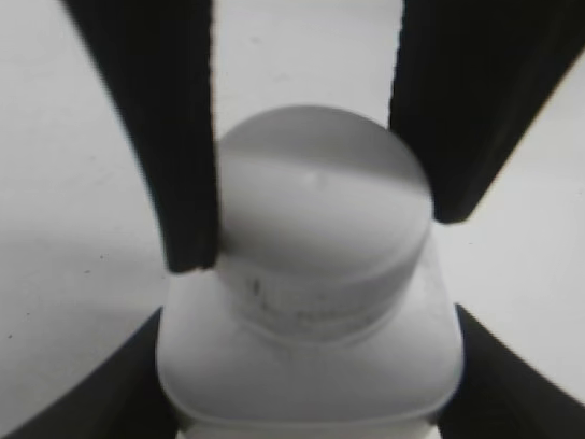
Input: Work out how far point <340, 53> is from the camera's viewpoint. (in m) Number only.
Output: 0.265
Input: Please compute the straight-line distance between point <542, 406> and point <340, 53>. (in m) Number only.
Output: 0.217
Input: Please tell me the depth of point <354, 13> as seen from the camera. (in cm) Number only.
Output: 28.5
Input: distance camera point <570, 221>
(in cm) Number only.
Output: 21.0
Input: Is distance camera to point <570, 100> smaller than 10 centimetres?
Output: no
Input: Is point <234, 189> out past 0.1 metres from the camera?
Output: no
